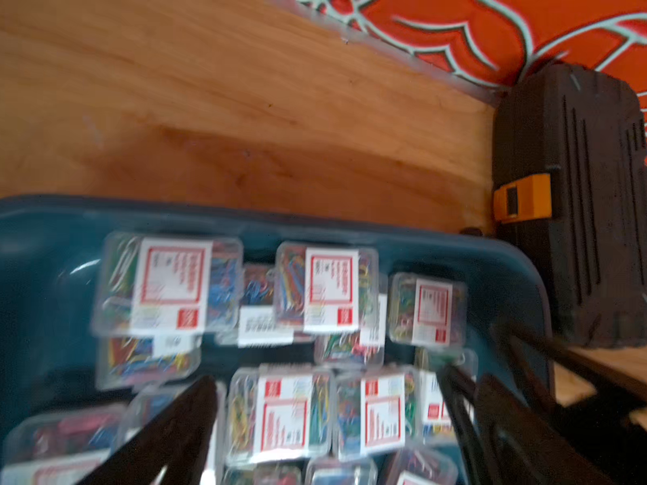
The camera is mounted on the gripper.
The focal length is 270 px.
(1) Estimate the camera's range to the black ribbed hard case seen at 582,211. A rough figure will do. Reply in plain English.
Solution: About 22 cm from the camera.
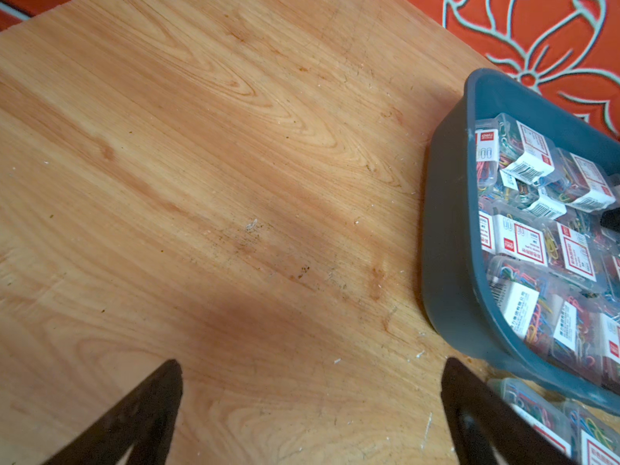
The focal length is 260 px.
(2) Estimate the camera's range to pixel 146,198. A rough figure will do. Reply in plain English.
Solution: About 17 cm from the camera.
